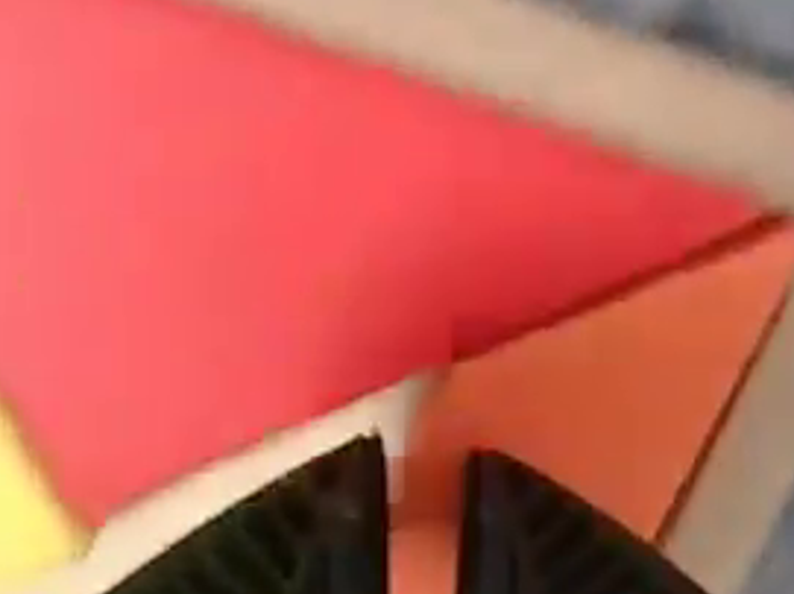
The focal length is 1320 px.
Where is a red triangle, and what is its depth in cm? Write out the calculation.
Pixel: (194, 226)
Endpoints: (47, 473), (214, 7)
Apparent span = √((214 − 47)² + (473 − 7)²) = 495 px
Physical span ≈ 5.0 cm
Distance = focal length × physical span / apparent span = 1320 × 5.0 / 495 = 13.3 cm
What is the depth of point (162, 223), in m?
0.127
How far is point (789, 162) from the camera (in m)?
0.121
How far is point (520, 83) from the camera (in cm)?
11.9
